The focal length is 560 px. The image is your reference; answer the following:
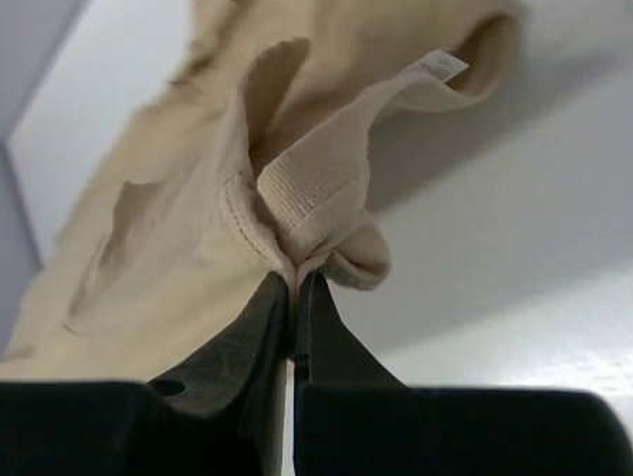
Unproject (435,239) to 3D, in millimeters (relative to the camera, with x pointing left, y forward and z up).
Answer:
(-69, 323, -1)

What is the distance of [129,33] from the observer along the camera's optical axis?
0.516 metres

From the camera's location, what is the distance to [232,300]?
0.201 metres

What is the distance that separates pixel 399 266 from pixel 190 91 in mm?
234

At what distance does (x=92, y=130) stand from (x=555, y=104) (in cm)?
50.5

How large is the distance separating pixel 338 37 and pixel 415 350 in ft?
0.649

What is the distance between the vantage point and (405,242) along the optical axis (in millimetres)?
339

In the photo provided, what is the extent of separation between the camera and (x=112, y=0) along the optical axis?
52.8cm

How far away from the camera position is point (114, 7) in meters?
0.528

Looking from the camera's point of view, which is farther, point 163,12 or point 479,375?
point 163,12

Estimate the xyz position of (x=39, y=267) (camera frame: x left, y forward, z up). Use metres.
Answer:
(0.415, 0.832, -0.044)

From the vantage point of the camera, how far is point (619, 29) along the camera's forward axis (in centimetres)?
23.5

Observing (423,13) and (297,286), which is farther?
(423,13)

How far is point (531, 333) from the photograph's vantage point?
0.967ft

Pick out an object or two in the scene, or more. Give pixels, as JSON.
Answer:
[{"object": "tan t-shirt", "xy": [165, 233]}, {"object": "small white neck label", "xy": [437, 64]}]

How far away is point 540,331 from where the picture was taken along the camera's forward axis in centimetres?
29.1

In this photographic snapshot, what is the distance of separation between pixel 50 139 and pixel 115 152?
21.7 centimetres
